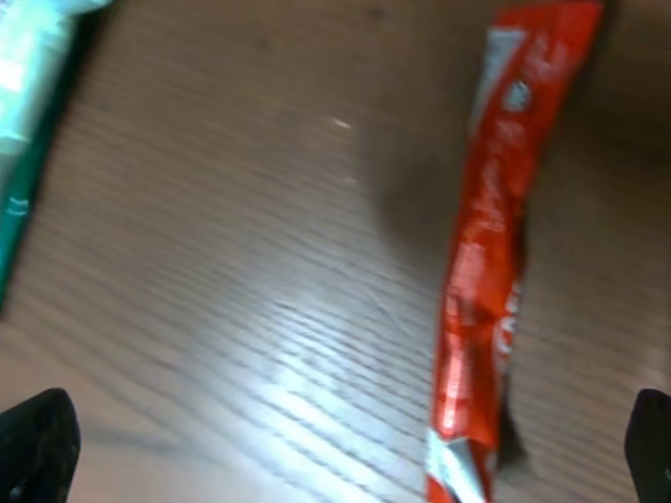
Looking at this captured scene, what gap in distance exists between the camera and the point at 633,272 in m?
0.154

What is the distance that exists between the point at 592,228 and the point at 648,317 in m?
0.030

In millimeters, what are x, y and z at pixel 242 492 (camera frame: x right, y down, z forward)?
(-33, 87, 198)

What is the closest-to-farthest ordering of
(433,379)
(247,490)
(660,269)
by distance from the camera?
(660,269) < (433,379) < (247,490)

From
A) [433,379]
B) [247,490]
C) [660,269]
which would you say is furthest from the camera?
[247,490]

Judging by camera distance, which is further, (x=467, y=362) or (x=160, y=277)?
(x=160, y=277)

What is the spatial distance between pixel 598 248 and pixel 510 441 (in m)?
0.065

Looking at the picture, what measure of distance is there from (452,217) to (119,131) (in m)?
0.121

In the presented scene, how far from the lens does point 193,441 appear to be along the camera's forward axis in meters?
0.201

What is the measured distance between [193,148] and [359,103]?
60 millimetres

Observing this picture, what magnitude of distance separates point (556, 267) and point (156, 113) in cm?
14.2

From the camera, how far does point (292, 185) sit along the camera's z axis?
7.08 inches

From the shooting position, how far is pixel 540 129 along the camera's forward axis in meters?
0.150

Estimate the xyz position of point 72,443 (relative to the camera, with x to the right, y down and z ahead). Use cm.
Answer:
(-4.7, 3.5, 9.9)

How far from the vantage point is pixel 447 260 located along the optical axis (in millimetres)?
169

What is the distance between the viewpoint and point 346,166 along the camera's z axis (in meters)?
0.174

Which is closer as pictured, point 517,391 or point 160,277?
point 517,391

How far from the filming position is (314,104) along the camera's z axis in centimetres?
17.5

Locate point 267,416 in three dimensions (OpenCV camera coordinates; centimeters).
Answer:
(-2.4, 5.8, 19.2)

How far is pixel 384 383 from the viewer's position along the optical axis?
17.8cm

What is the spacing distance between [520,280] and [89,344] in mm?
159

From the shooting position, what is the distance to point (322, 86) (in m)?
0.173

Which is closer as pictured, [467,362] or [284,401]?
[467,362]
